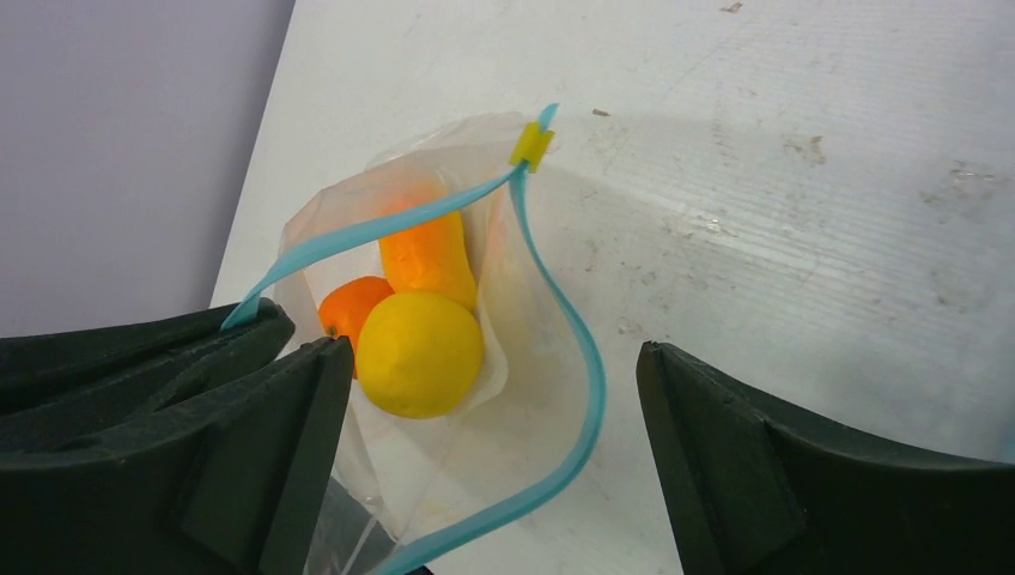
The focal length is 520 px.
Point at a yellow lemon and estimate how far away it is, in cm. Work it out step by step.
Location: (420, 336)
Opposite edges: (398, 416), (438, 295)
Apparent size = sqrt((438 - 398)**2 + (416 - 295)**2) = 127 px
Physical size ~ 7.4 cm
Distance from the camera = focal length * physical size / apparent size = 520 * 7.4 / 127 = 30.3 cm
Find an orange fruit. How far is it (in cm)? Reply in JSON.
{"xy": [347, 306], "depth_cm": 35.2}
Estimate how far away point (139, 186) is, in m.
0.514
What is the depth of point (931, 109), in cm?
23.9
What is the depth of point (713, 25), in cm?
29.8
